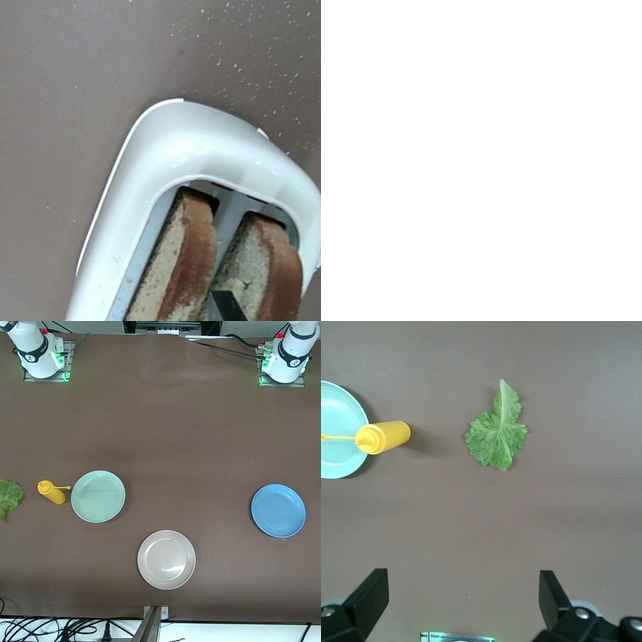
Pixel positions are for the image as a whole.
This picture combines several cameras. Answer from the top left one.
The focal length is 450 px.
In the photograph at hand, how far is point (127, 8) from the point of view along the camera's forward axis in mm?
388

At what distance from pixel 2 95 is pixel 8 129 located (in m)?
0.032

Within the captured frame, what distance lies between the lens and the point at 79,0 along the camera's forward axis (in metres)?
0.385

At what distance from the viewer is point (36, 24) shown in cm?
38.8

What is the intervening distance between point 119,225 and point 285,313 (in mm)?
100

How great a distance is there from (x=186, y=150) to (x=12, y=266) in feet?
0.903

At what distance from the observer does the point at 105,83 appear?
1.325 ft

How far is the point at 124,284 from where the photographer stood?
0.916 ft

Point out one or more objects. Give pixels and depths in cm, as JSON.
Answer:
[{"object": "toaster", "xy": [203, 145], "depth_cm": 25.8}]

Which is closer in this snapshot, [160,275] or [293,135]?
[160,275]

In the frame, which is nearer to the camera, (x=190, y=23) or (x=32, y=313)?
(x=190, y=23)

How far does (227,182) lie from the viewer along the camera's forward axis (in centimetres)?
25.8

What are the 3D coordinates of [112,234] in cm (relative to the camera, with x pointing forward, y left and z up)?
(27.1, 2.9, -4.4)

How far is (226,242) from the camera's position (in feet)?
0.900

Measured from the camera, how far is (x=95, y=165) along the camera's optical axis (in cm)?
42.3

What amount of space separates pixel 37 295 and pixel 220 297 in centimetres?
35.2

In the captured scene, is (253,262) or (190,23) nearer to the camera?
(253,262)

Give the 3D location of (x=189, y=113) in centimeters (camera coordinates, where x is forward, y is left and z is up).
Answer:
(33.2, -2.0, 3.4)
